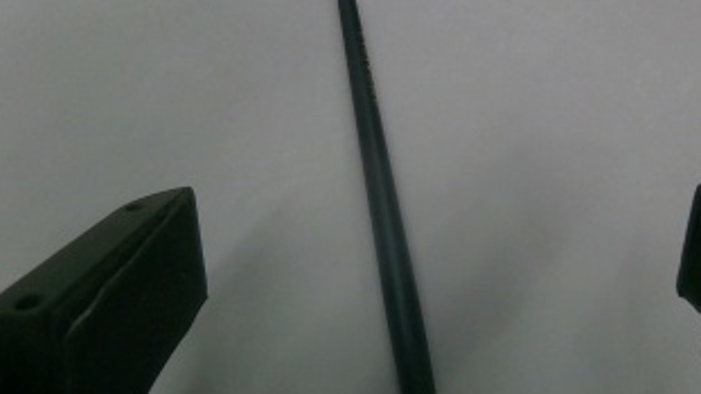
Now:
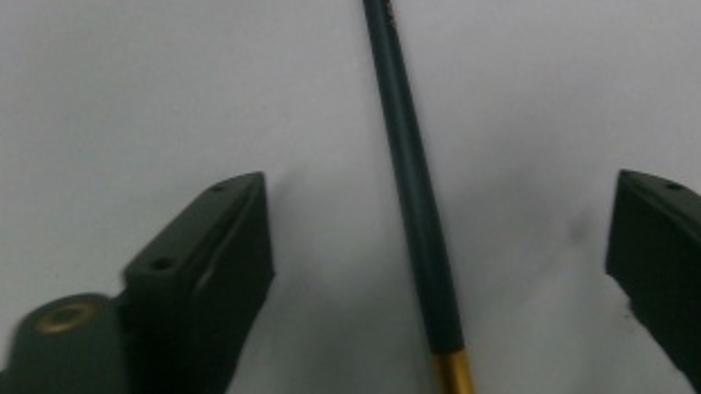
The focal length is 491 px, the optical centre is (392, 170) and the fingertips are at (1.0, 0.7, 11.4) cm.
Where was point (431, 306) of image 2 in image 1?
[404, 358]
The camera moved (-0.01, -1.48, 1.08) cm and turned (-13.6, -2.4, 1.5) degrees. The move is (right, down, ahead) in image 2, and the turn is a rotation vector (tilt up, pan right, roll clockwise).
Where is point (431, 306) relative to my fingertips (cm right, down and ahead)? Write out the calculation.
Same point in image 1: (404, 358)
Lens distortion: small
With the camera's turn undone = (404, 358) rotated by (13.6, 2.4, -1.5) degrees = (427, 233)
Shift in y = 233 - 306 = -73 px
Pixels from centre = 233 - 170 = 63 px
Depth = (focal length * move down - pixels from centre * move ahead) / shift = (491 * (-1.48) - 63 * 1.08) / (-73) = (-726.68 - 68.04) / (-73) = -794.72 / (-73) = 10.9 cm
Right of the camera = (x - centre x) * depth / focal length = (431 - 392) * 10.9 / 491 = 0.9 cm
Down from the camera = (y - centre y) * depth / focal length = (306 - 170) * 10.9 / 491 = 3.0 cm
From the fingertips = (right, down, depth) - fingertips = (0.9, 3.0, 10.9) - (1.0, 0.7, 11.4) = (-0.1, 2.3, -0.5) cm
Would the fingertips close on that exact spot? no
